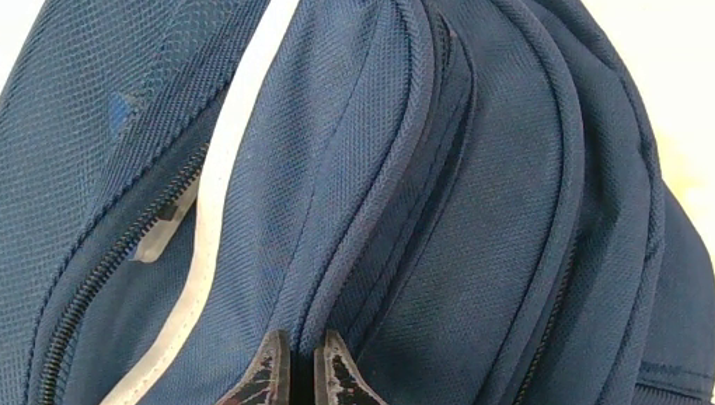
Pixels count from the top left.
Is point (380, 348) more distant from the camera than 20 centimetres?
A: Yes
B: No
B

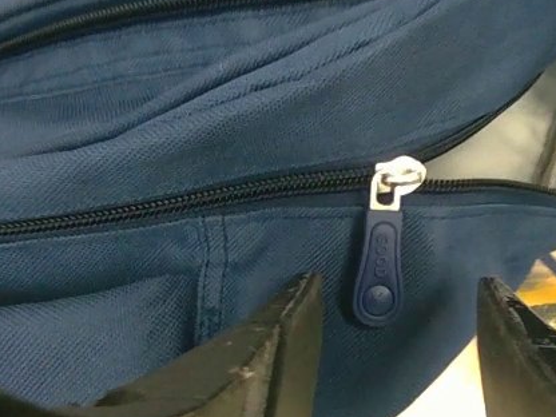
Is point (44, 27) more distant from the camera than 40 centimetres?
A: No
B: Yes
A

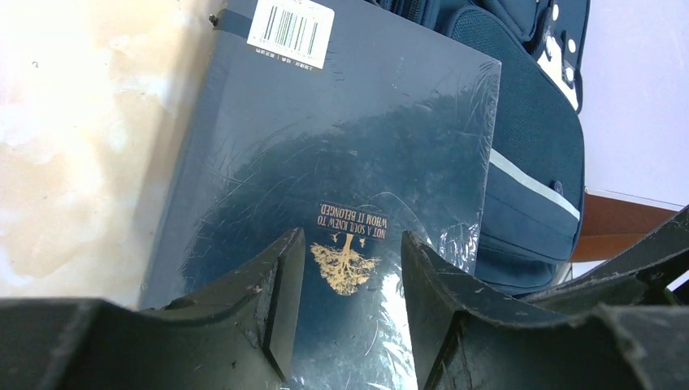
Is point (315, 297) more distant from the camera than 10 centimetres?
A: Yes
B: No
A

